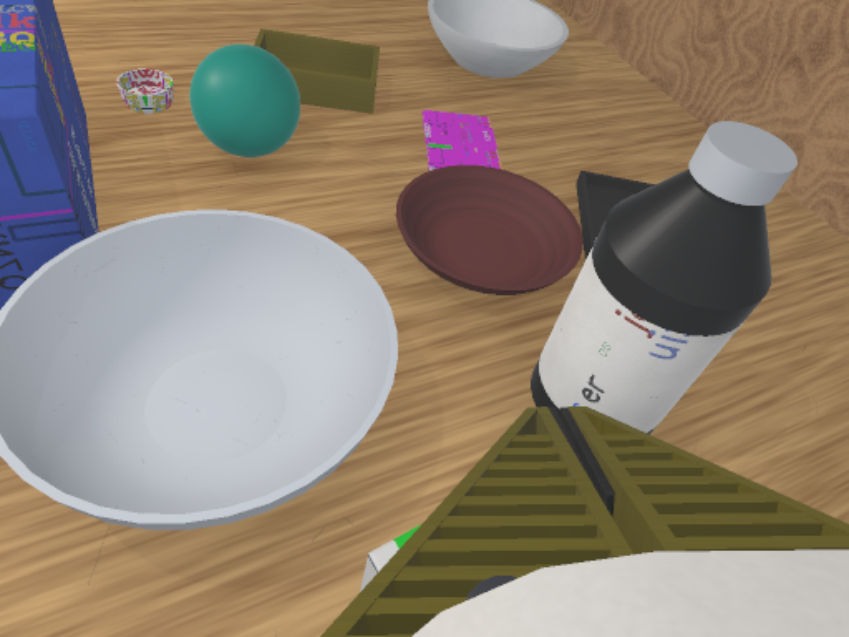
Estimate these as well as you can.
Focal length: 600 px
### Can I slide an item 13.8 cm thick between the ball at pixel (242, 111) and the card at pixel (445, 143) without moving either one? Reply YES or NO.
NO

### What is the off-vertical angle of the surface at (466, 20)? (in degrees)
41°

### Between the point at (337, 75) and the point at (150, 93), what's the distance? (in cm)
13.1 cm

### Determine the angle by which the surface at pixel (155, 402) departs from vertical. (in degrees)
90°

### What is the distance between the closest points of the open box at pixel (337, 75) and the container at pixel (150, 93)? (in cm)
5.0 cm

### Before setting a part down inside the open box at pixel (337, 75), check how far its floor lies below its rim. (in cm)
2.1 cm

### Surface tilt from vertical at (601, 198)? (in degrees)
90°

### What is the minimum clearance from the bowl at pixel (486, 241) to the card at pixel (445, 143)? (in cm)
2.7 cm

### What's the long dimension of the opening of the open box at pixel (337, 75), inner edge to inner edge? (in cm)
8.4 cm

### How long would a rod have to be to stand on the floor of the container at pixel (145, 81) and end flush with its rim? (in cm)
1.1 cm

